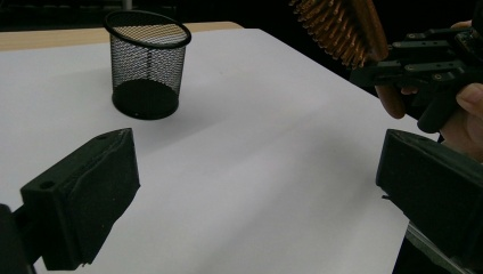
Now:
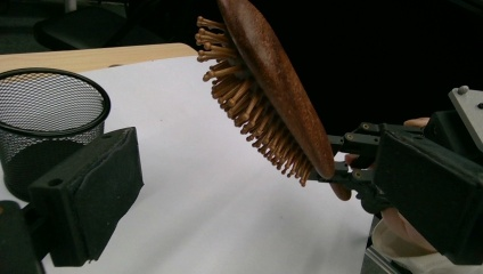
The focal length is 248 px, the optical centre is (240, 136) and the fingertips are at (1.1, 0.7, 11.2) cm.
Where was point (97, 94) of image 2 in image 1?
[179, 29]
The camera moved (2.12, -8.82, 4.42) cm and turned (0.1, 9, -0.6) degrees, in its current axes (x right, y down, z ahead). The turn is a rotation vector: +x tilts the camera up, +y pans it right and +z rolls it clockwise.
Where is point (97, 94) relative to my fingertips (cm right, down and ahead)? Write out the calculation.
In image 1: (179, 29)
Lens distortion: small
Corrected for the turn = (179, 29) rotated by (-0.1, -9, 0.6) degrees = (137, 23)
Shift in y = 23 - 94 = -71 px
Pixels from centre = 23 - 136 = -113 px
Depth = (focal length * move down - pixels from centre * move ahead) / shift = (248 * (-8.82) - (-113) * 4.42) / (-71) = (-2187.36 - (-499.46)) / (-71) = -1687.9 / (-71) = 23.8 cm
Right of the camera ≈ -13.9 cm
Down from the camera ≈ -4.1 cm
From the fingertips = (right, down, depth) - fingertips = (-13.9, -4.1, 23.8) - (1.1, 0.7, 11.2) = (-15.0, -4.8, 12.6) cm
Would closing now pinch that exact spot? no
